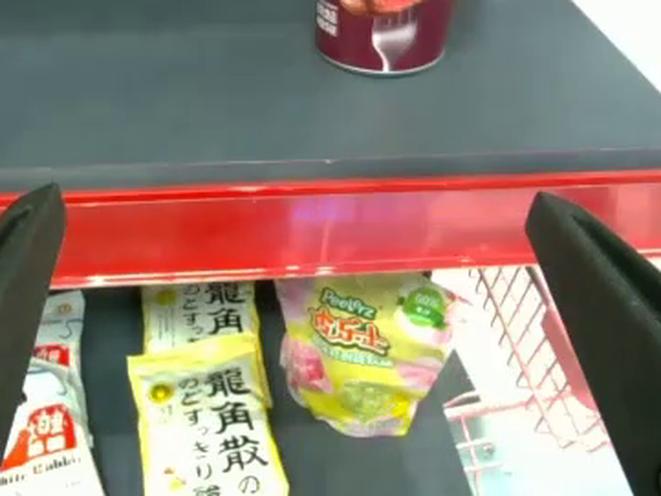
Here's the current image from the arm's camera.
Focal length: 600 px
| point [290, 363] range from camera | 0.58m |
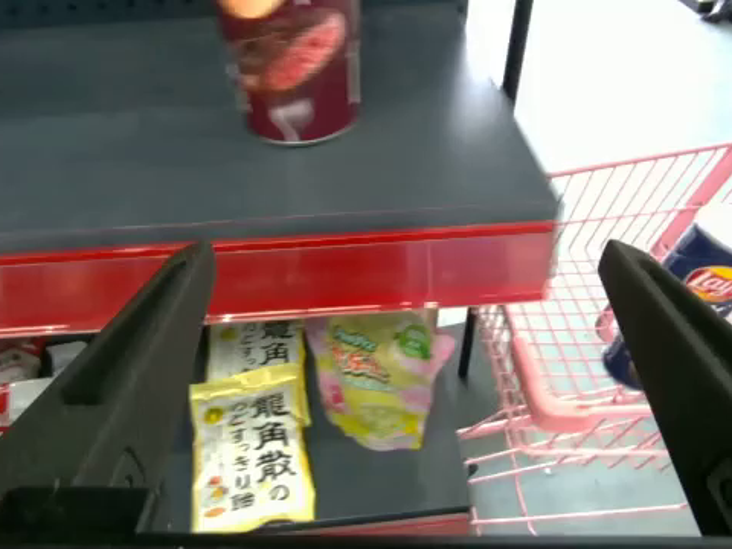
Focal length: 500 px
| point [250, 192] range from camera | 0.24m |
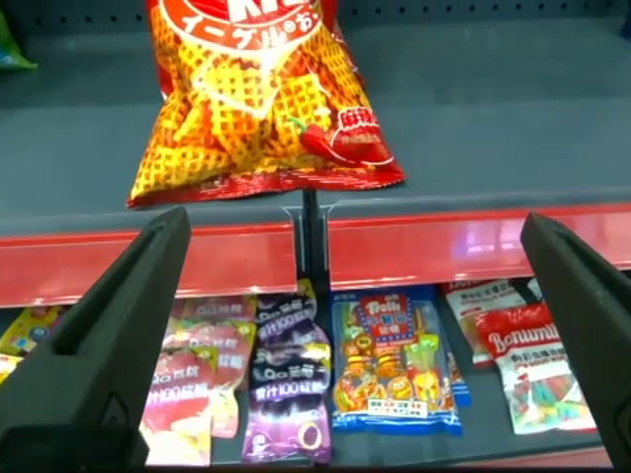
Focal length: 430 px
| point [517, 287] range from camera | 0.65m |
